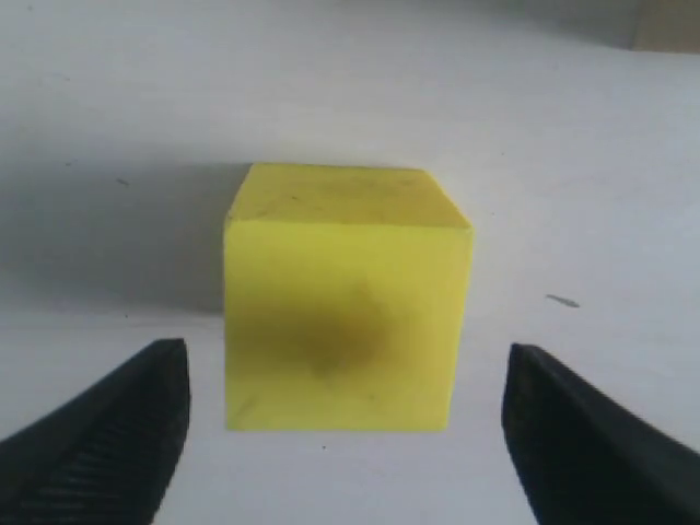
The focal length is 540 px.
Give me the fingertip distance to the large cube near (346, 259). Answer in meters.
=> 0.028 meters
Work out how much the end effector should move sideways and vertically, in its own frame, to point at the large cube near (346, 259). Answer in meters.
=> left 0.002 meters / up 0.023 meters
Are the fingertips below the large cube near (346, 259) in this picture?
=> yes
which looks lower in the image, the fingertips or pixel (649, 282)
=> the fingertips
